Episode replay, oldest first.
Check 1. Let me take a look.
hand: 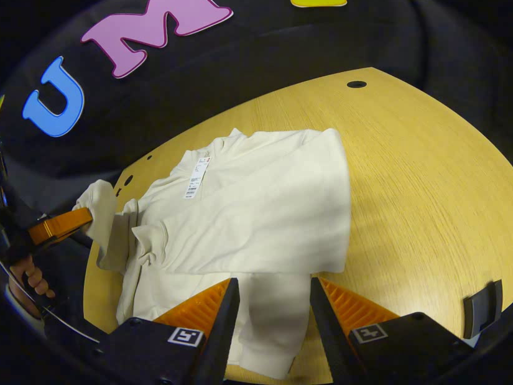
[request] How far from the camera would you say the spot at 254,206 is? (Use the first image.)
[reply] 29.1 cm
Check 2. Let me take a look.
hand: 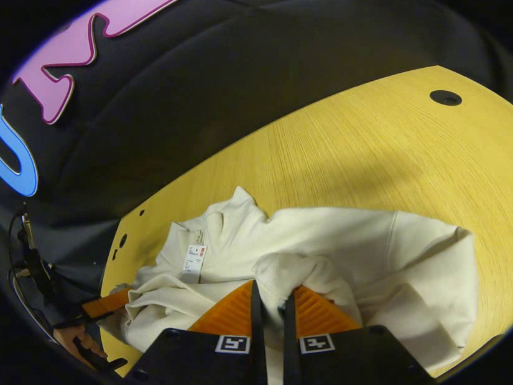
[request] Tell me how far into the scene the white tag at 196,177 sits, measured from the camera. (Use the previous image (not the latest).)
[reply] 43.1 cm
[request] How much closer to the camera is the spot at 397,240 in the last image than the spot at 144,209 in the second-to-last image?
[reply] 32.9 cm
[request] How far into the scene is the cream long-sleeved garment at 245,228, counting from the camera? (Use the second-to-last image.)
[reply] 27.4 cm
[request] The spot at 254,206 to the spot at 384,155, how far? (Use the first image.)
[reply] 22.5 cm
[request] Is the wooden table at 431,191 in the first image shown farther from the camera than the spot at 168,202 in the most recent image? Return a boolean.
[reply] False
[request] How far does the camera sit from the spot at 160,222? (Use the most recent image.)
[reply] 39.6 cm
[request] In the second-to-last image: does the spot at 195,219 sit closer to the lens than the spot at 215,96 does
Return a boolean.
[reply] True
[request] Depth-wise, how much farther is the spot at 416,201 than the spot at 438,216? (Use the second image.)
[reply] 2.1 cm
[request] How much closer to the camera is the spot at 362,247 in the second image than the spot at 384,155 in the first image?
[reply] 11.9 cm
